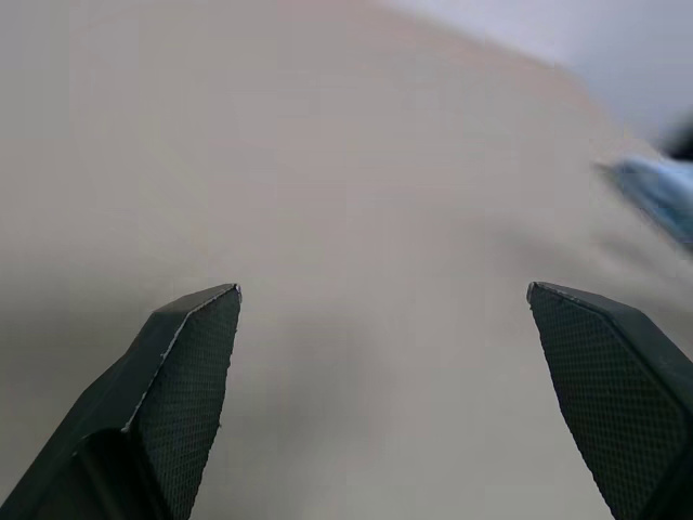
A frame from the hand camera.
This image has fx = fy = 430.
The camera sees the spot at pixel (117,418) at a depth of 5.6cm.
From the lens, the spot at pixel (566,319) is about 8.5cm away.
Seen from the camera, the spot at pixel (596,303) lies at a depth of 7.9cm.
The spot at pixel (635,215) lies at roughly 44.6cm from the camera.
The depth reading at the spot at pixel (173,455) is 6.6cm.
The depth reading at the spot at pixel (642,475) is 6.3cm.
